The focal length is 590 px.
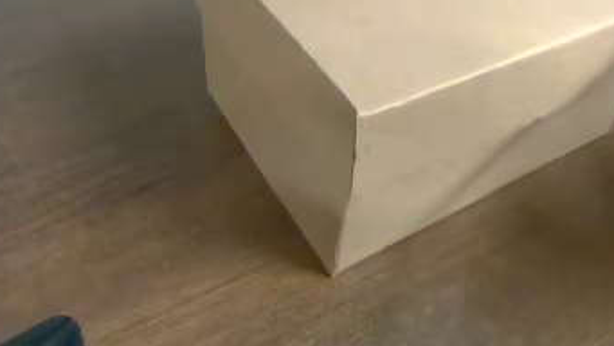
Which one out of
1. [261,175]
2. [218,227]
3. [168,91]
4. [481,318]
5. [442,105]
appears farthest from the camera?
[168,91]

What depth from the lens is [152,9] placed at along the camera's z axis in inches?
14.77

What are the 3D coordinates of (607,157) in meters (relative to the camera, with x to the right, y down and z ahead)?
(0.170, -0.008, 0.313)

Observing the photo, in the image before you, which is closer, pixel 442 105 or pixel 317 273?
pixel 442 105

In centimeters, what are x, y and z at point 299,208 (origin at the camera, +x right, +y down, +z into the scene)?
(-0.2, 1.5, 26.5)

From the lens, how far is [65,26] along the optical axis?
0.361 metres

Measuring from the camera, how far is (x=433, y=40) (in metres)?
0.206

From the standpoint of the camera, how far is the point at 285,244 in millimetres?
270

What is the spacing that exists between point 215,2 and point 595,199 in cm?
21.4

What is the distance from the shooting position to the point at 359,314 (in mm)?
249

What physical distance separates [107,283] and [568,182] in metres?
0.229

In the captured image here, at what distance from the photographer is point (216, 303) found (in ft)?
0.820

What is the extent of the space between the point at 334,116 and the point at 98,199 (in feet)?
0.451

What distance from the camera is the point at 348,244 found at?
0.243 m

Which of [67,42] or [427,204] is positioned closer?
[427,204]

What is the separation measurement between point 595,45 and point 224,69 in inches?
6.68

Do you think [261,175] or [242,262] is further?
[261,175]

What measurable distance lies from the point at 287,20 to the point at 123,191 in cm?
12.5

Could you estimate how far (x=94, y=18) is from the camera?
36.6cm

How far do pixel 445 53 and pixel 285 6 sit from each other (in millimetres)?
61

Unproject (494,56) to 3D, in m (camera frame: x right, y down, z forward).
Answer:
(0.068, -0.042, 0.203)

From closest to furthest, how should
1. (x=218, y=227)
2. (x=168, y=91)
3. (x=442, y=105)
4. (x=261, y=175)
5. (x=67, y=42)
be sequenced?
(x=442, y=105) → (x=218, y=227) → (x=261, y=175) → (x=168, y=91) → (x=67, y=42)

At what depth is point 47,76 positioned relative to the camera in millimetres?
331
